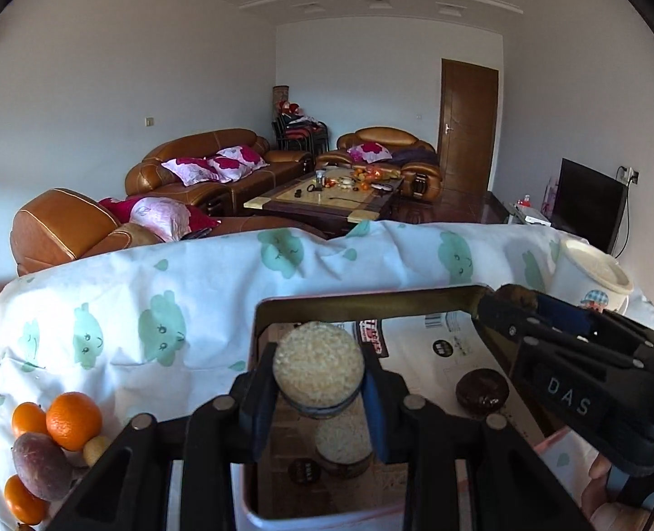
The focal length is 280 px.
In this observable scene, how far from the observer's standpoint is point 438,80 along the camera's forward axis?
3214mm

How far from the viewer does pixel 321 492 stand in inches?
4.54

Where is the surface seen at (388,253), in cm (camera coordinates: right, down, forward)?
(5.5, -1.1, 24.8)

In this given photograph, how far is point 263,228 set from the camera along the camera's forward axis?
138.4cm

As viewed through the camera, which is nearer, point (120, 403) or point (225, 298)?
point (120, 403)

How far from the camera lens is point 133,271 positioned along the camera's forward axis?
20.5 cm

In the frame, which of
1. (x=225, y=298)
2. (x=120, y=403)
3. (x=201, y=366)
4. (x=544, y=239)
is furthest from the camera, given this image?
(x=544, y=239)

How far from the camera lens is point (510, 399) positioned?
16.0 cm

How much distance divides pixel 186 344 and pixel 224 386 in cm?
5.1

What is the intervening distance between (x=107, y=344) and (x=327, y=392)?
22.1 centimetres

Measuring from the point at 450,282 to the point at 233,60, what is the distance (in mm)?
4013

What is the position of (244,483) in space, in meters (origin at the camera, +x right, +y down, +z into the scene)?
(-0.034, 0.090, 0.085)

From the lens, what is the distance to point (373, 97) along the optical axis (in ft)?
11.83

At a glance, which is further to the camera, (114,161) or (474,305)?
(114,161)

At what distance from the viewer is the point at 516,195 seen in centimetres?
282.8

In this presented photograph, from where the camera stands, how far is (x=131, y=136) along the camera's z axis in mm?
1883

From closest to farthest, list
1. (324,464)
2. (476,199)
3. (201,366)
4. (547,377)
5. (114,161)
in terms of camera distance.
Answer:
1. (547,377)
2. (324,464)
3. (201,366)
4. (114,161)
5. (476,199)

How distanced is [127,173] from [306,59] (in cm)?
327.0

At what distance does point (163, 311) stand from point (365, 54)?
454.5 centimetres

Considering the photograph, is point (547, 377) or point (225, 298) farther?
point (225, 298)

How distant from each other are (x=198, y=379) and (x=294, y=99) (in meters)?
4.68

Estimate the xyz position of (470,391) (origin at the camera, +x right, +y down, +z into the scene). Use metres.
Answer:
(0.096, 0.082, 0.152)

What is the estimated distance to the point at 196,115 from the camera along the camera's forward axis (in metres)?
2.58
